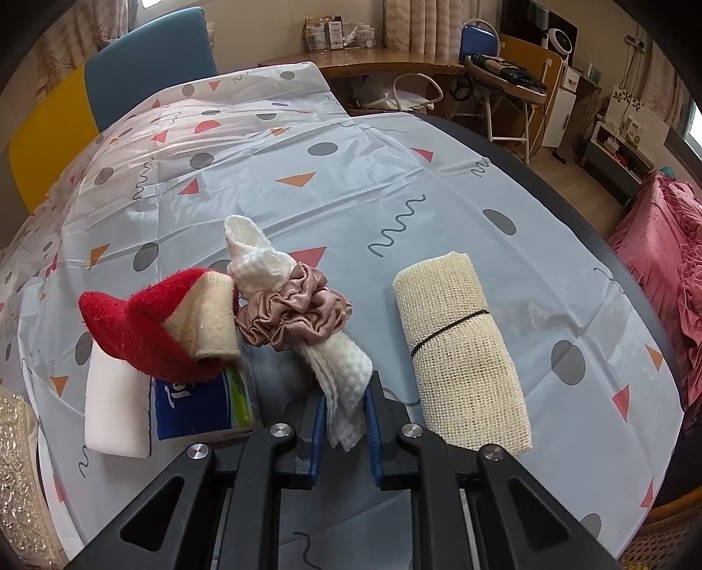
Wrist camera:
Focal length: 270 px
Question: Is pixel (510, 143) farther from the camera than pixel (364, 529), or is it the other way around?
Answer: Pixel (510, 143)

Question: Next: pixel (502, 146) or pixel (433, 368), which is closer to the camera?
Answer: Pixel (433, 368)

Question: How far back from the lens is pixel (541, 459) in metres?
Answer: 0.098 metres

